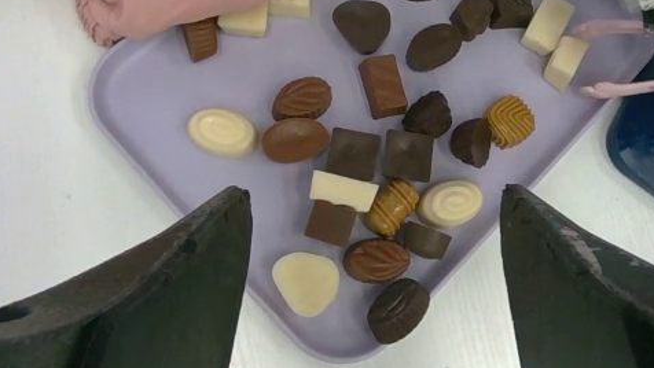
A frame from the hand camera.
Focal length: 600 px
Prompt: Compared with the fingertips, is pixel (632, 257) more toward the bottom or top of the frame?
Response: Bottom.

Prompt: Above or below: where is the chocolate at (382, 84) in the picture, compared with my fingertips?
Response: Above.

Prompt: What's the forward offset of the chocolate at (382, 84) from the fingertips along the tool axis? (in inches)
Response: 6.0 in.

